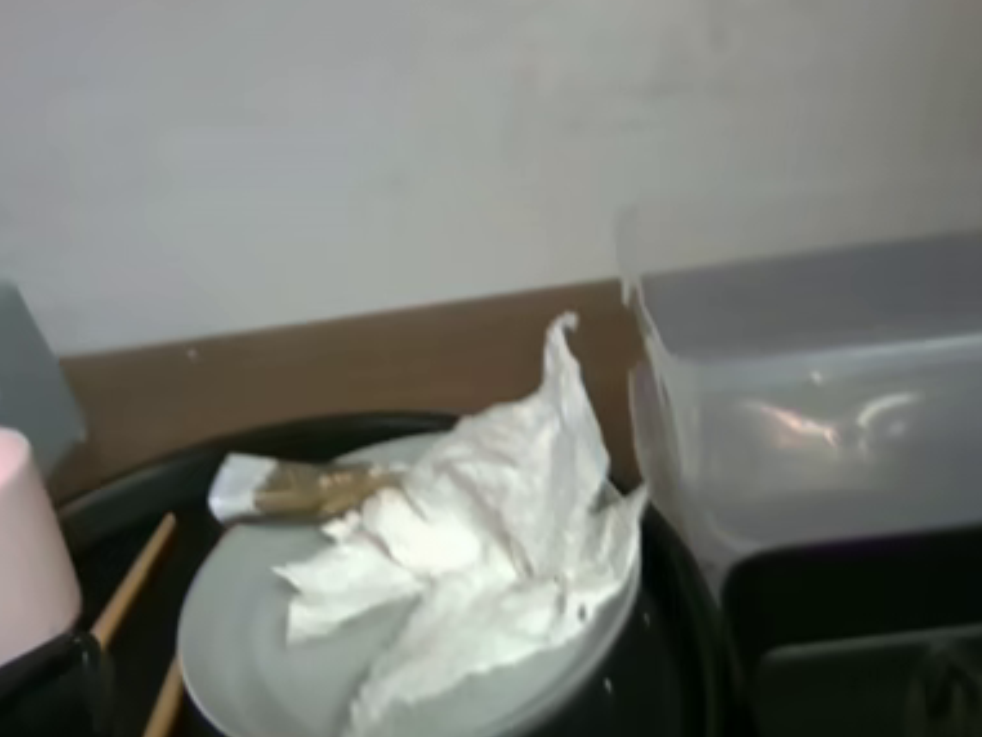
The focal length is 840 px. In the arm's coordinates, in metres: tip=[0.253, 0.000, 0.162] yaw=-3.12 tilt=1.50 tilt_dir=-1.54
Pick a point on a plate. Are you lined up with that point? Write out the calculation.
Plate: at (240, 627)
Going straight down, the gripper lands: below the picture
Gap right in the picture ≈ -0.139 m
Gap up in the picture ≈ 0.190 m
Picture right, in the arm's axes = (cos(yaw), sin(yaw)) = (cos(-3.12), sin(-3.12)) = (-1.000, -0.022)
Picture up, in the arm's axes = (-sin(yaw), cos(yaw)) = (0.022, -1.000)
Move = gap right × picture right + gap up × picture up = -0.139 × (-1.000, -0.022) + 0.190 × (0.022, -1.000) = (0.143, -0.187) m
Goal = tip + move = (0.253, 0.000) + (0.143, -0.187) = (0.396, -0.187) m
Distance to move = √(0.143² + (-0.187)²) = 0.235 m
Lined up (within 0.02 m)? 0.235 ≥ 0.02, so no
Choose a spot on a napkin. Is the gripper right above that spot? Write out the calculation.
Napkin: at (460, 545)
Going straight down, the gripper lands: below the picture
Gap right in the picture ≈ -0.042 m
Gap up in the picture ≈ 0.199 m
Picture right, in the arm's axes = (cos(yaw), sin(yaw)) = (cos(-3.12), sin(-3.12)) = (-1.000, -0.022)
Picture up, in the arm's axes = (-sin(yaw), cos(yaw)) = (0.022, -1.000)
Move = gap right × picture right + gap up × picture up = -0.042 × (-1.000, -0.022) + 0.199 × (0.022, -1.000) = (0.046, -0.198) m
Goal = tip + move = (0.253, 0.000) + (0.046, -0.198) = (0.299, -0.198) m
Distance to move = √(0.046² + (-0.198)²) = 0.203 m
Lined up (within 0.02 m)? 0.203 ≥ 0.02, so no
